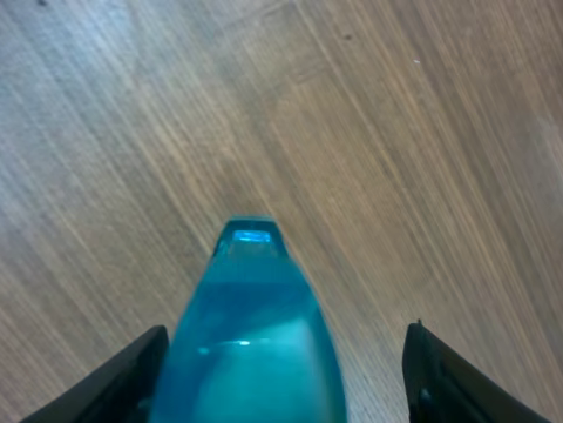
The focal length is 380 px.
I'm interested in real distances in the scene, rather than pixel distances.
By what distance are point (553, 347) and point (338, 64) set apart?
23.4 centimetres

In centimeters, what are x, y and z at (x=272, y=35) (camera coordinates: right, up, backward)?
(-0.4, 8.9, -19.3)

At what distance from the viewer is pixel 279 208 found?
0.201 meters

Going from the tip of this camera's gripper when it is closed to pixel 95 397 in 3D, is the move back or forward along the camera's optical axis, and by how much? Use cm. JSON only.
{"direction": "back", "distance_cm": 3.3}

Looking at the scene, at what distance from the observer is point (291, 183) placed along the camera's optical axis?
0.661 ft

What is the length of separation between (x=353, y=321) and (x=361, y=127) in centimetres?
10.9

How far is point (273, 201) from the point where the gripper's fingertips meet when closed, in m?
0.112

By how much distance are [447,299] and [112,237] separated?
7.56 inches

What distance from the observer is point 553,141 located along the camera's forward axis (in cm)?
23.6

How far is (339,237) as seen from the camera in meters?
0.210

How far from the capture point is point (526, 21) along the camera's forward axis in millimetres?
226

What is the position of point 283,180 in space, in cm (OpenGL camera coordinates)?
(0.1, 1.6, -20.0)

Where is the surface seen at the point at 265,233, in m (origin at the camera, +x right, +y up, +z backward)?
(-0.008, -0.011, -0.200)

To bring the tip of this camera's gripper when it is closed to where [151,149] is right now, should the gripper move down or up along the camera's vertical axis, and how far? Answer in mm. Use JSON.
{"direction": "up", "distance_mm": 64}

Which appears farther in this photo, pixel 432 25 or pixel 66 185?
pixel 432 25

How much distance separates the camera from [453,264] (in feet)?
0.746

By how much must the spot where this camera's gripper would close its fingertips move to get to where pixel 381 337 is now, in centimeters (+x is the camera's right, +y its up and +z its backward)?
(5.8, -4.0, -12.6)

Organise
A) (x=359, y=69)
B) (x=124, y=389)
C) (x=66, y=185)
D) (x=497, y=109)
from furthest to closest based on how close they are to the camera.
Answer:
(x=497, y=109) → (x=359, y=69) → (x=66, y=185) → (x=124, y=389)

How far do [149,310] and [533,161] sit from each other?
242mm

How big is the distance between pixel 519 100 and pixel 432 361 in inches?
8.40

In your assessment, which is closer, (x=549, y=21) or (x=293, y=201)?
(x=293, y=201)

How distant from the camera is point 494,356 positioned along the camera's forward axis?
0.787 feet

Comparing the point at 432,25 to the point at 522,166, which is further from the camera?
the point at 522,166

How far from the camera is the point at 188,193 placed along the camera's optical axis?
190 mm

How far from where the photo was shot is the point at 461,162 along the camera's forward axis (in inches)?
8.77

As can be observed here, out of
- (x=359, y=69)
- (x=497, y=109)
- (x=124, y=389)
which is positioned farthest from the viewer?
(x=497, y=109)

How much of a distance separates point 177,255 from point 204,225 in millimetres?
20
